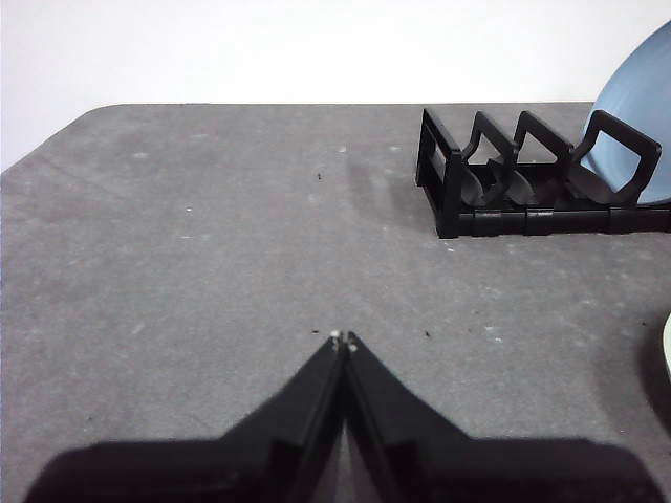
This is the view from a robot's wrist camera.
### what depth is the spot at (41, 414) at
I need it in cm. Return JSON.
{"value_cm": 25.3}

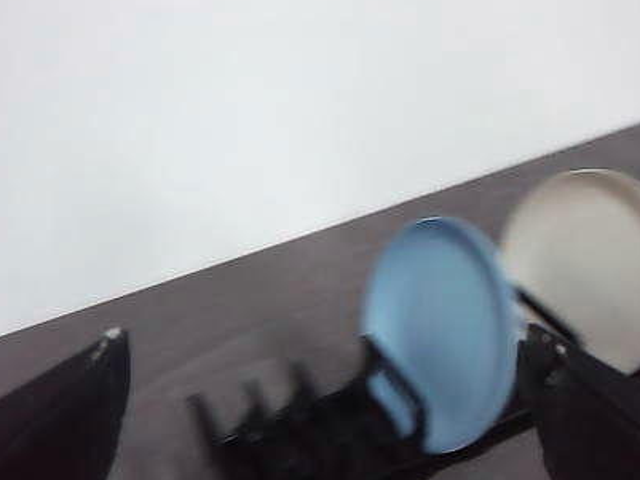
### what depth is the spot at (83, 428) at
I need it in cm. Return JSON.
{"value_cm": 11.0}

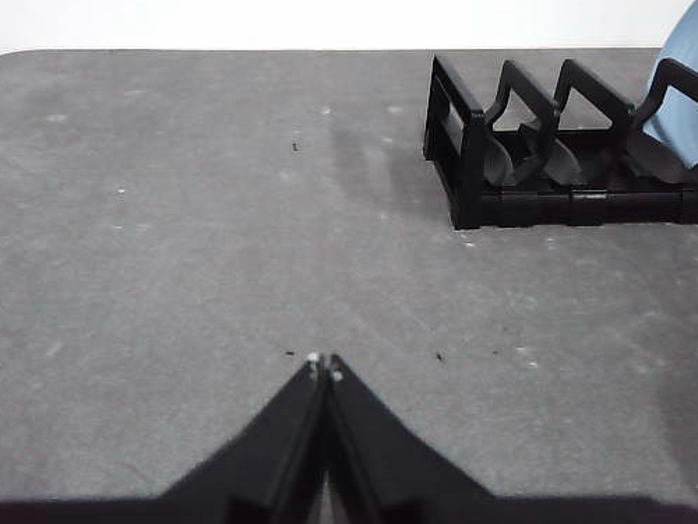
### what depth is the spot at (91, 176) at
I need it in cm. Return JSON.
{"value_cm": 45.8}

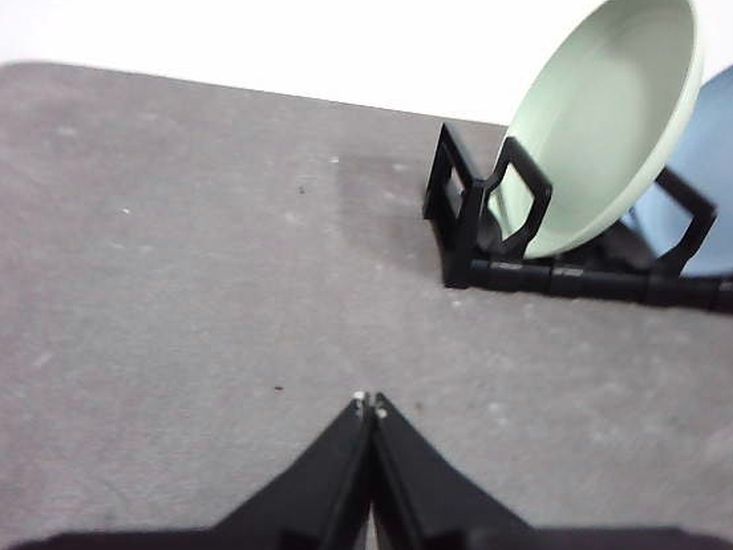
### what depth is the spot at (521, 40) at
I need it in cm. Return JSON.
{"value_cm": 73.3}

